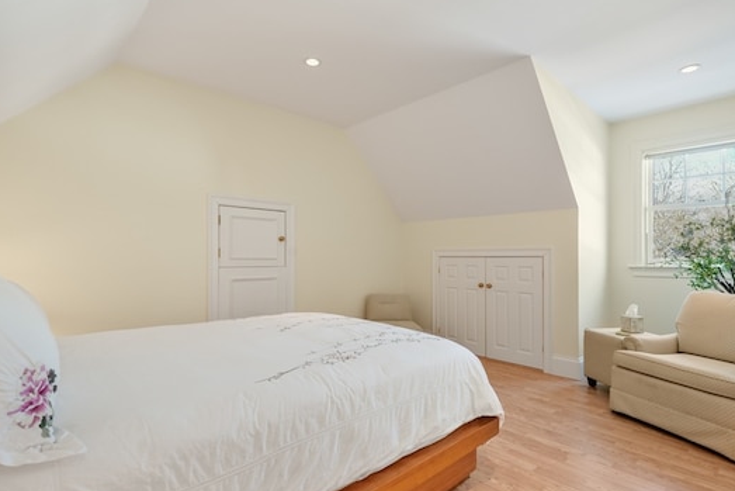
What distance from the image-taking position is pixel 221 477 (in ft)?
3.33

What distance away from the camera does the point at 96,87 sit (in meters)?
2.87

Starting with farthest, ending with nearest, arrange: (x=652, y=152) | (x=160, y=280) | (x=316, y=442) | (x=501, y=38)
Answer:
(x=652, y=152)
(x=160, y=280)
(x=501, y=38)
(x=316, y=442)

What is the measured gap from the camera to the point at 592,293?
3.59m

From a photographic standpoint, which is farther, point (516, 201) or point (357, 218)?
point (357, 218)

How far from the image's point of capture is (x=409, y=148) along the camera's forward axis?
159 inches

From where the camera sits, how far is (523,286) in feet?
12.3

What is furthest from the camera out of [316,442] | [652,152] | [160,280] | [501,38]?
[652,152]

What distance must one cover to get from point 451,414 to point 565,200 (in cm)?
261

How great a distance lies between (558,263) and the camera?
11.5ft

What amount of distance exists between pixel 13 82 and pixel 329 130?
2662 millimetres

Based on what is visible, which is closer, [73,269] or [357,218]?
[73,269]

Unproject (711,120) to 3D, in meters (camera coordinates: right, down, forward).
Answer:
(3.18, -1.15, 3.34)

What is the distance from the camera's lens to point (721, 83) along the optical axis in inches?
119

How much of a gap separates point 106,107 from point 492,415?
3.43 m

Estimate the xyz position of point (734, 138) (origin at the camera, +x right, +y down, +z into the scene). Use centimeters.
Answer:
(329, -95, 323)

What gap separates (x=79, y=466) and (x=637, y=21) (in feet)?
10.9

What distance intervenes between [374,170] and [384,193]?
34 cm

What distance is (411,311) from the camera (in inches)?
185

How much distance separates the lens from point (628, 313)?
9.59 ft

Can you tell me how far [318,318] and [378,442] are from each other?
1272 mm

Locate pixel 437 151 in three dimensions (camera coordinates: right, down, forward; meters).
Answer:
(0.75, -0.98, 3.89)
